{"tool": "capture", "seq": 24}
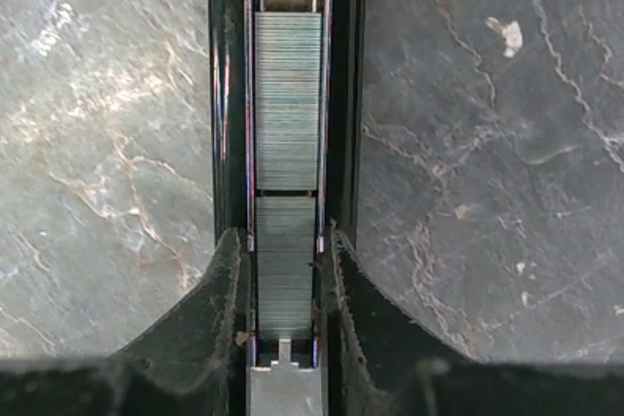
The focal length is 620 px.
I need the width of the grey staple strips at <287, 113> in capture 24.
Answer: About 1.2 cm, judging by the image.
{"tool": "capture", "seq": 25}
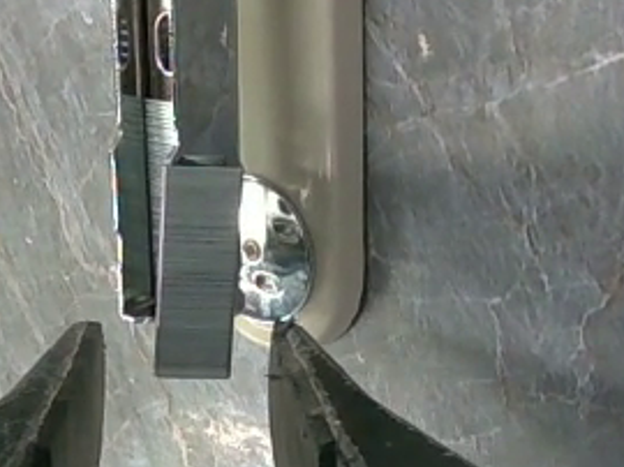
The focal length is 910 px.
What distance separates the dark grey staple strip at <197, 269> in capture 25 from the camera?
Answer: Maybe 14.5 cm.
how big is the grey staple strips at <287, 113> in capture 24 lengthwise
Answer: close to 3.6 cm
